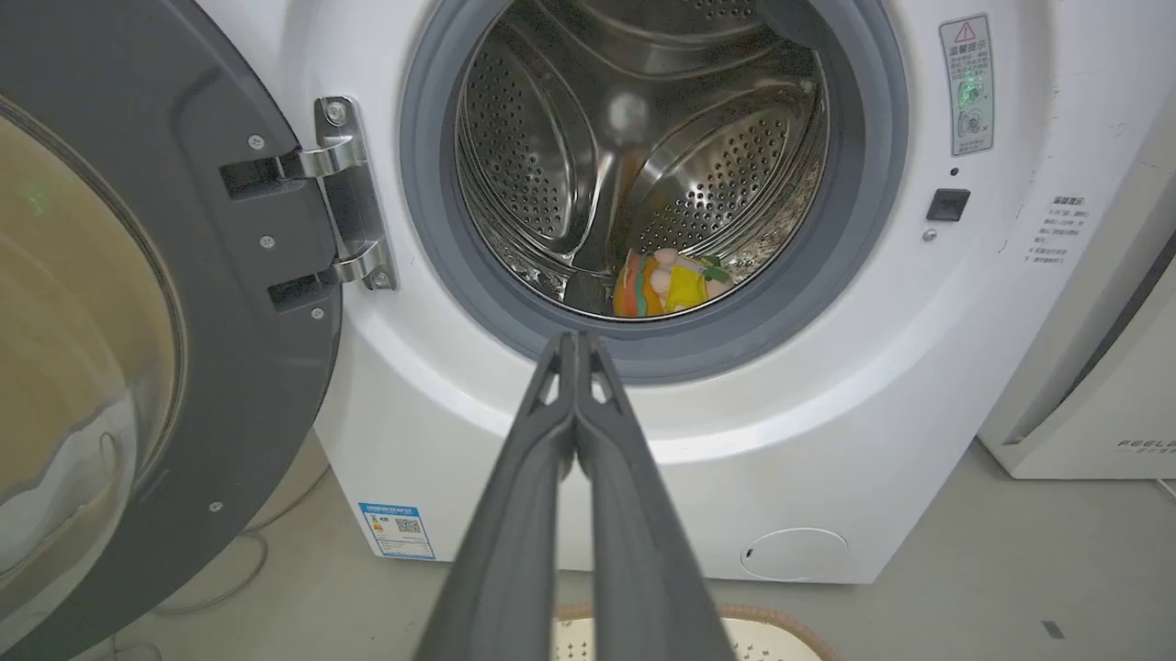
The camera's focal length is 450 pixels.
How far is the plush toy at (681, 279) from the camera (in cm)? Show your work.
Physical span ~ 15.1 cm
Edges: (616, 285), (730, 276)
Span in the image = sqrt((730 - 616)**2 + (285 - 276)**2) = 114 px
Depth = focal length * physical span / span in the image = 450 * 15.1 / 114 = 59.6 cm
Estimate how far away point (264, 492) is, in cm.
32.9
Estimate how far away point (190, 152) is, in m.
0.228
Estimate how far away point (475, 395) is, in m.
0.419
